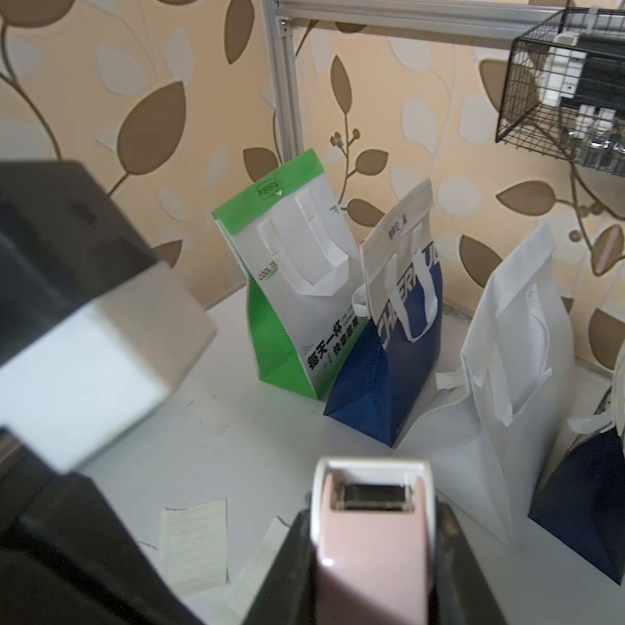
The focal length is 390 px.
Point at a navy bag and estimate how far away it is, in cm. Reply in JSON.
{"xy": [395, 353], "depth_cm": 45.5}
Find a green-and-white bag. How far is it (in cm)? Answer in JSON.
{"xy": [299, 305], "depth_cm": 50.4}
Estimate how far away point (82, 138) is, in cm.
52.6
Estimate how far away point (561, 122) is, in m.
0.367
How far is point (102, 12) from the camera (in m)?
0.495
